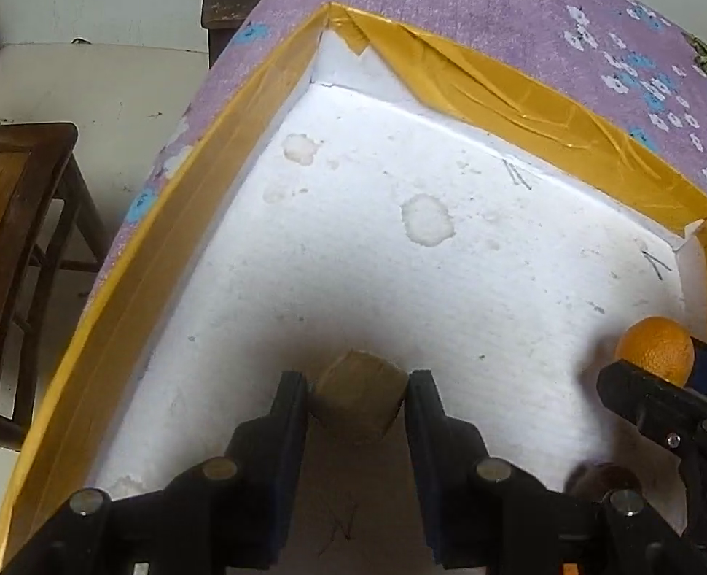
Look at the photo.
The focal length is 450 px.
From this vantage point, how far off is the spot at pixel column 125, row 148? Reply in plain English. About 106.4 cm from the camera.
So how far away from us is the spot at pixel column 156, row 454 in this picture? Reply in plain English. 11.1 cm from the camera.
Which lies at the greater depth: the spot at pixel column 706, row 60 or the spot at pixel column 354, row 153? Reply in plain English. That's the spot at pixel column 706, row 60.
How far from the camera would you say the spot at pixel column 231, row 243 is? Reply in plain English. Roughly 14.5 cm.
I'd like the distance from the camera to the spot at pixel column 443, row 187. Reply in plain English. Roughly 17.9 cm from the viewpoint.
